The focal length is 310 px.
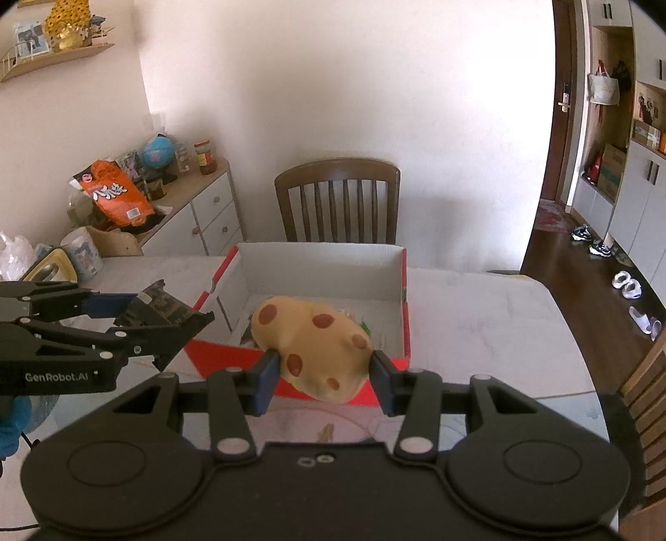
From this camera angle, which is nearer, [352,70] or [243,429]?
[243,429]

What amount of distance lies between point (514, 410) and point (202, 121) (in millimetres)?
1331

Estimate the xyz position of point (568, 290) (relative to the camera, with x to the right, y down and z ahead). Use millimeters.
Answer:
(1542, 42, 1528)

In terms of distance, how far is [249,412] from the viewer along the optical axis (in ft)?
0.304

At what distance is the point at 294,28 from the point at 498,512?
1.191m

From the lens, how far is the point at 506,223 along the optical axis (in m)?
1.112

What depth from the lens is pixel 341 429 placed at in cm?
35.1

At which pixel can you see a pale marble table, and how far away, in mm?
(479, 316), 468 mm

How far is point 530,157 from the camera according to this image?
914 millimetres

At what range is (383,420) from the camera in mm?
354

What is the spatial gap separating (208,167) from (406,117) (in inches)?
30.55

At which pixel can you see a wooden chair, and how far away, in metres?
(340, 170), 1.062 metres

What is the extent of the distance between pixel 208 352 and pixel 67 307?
0.651 feet

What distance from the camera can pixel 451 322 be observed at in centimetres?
46.6

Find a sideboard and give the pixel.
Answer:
(183,208)

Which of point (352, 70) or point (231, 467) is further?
point (352, 70)

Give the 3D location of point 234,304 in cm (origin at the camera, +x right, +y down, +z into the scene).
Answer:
(-15.2, 3.4, 49.6)

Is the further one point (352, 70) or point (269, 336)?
point (352, 70)

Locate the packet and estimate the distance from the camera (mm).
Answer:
(165, 310), 187 mm

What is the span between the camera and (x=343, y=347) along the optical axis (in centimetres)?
13.1

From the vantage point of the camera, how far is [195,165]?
1174 mm
